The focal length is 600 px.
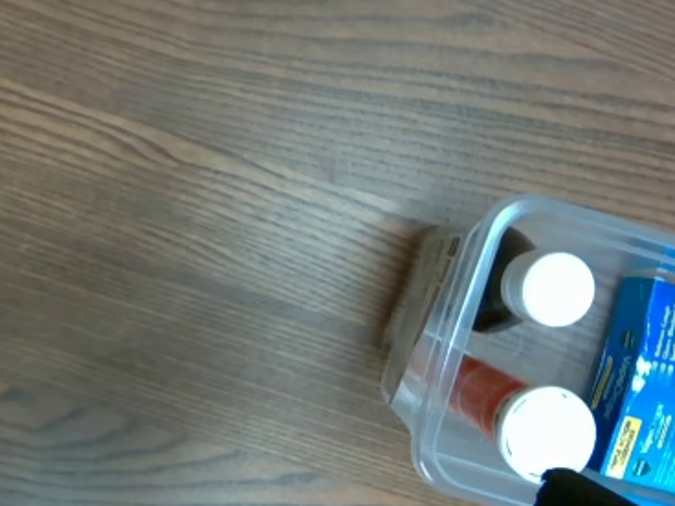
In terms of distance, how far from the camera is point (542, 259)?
0.246m

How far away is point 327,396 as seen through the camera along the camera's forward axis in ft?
1.140

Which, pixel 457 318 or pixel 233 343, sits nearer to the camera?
pixel 457 318

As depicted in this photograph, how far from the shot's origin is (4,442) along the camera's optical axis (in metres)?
0.307

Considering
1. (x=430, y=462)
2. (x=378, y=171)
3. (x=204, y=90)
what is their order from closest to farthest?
1. (x=430, y=462)
2. (x=204, y=90)
3. (x=378, y=171)

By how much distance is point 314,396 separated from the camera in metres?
0.346

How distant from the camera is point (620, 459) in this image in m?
0.355

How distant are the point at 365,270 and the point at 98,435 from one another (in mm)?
180

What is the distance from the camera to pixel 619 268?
1.227 ft

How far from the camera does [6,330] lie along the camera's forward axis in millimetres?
305

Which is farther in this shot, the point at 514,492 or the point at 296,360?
the point at 296,360

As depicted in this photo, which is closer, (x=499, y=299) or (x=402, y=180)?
(x=499, y=299)

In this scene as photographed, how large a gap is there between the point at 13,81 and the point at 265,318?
18.9 centimetres

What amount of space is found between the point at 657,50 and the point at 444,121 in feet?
0.447

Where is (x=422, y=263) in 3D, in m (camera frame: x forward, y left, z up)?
(0.356, -0.048, -0.006)

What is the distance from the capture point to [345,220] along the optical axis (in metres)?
0.347

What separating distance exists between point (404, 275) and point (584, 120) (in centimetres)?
14.1

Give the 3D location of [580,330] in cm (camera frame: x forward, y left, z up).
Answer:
(38.1, -14.4, -4.7)

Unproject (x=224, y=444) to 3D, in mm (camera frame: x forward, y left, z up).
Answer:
(335, 65, -111)

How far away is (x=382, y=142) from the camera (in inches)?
13.78

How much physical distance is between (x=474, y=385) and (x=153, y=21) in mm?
249

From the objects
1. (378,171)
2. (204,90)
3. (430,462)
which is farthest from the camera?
(378,171)

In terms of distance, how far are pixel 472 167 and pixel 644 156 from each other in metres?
0.107
